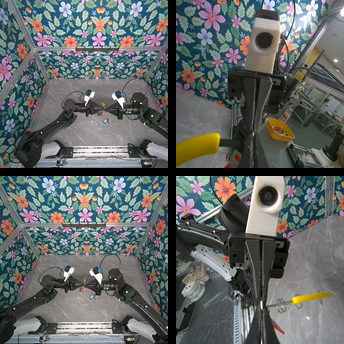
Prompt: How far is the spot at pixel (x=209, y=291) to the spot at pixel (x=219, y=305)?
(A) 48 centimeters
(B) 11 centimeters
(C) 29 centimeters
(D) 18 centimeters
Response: D

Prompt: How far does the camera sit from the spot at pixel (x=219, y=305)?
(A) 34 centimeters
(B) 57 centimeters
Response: B

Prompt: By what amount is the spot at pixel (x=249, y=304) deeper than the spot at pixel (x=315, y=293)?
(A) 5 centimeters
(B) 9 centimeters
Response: B

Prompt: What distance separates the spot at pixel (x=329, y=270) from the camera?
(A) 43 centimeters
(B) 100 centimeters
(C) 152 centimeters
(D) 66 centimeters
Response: A

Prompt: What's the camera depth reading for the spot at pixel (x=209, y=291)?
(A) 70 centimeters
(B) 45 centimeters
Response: A

